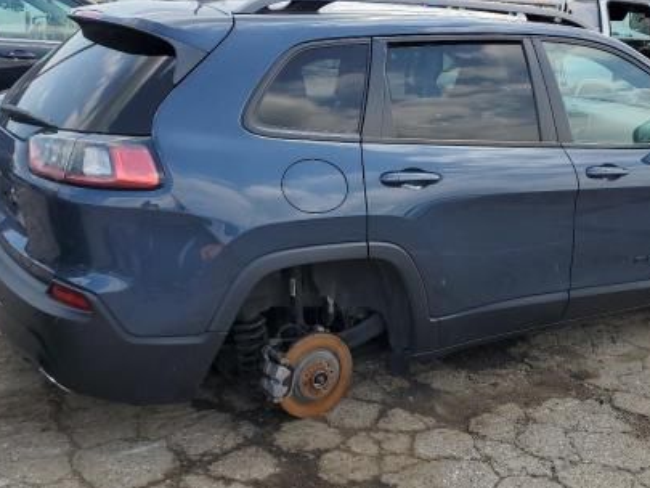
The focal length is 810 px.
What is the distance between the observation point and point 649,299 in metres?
3.99

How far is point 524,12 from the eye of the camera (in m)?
3.78

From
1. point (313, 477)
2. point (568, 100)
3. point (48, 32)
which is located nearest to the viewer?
point (313, 477)

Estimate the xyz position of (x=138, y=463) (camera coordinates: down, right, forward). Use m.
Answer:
(0.80, -0.68, 2.96)

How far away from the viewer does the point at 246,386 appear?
11.5ft

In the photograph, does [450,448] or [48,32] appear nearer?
[450,448]

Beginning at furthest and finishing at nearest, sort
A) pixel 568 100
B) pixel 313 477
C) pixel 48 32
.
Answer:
pixel 48 32 → pixel 568 100 → pixel 313 477

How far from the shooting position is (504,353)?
3953 mm

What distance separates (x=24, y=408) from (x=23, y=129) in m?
1.12

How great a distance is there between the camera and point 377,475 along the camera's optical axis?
2911 millimetres

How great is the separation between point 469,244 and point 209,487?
1.37m

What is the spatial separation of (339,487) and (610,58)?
7.83ft

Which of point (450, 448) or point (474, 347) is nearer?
point (450, 448)

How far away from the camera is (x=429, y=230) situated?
10.2 ft

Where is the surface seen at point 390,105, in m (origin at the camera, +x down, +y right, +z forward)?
(-0.53, 0.25, 3.11)

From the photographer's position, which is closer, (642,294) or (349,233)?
(349,233)

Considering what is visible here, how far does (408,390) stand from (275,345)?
2.47 ft

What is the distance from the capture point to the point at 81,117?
2.83m

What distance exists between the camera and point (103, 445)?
3066 millimetres

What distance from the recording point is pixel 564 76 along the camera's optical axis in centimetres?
360

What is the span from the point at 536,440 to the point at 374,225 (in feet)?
3.63

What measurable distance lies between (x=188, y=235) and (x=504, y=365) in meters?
1.86

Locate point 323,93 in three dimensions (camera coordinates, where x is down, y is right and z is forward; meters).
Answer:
(-0.55, 0.00, 3.00)
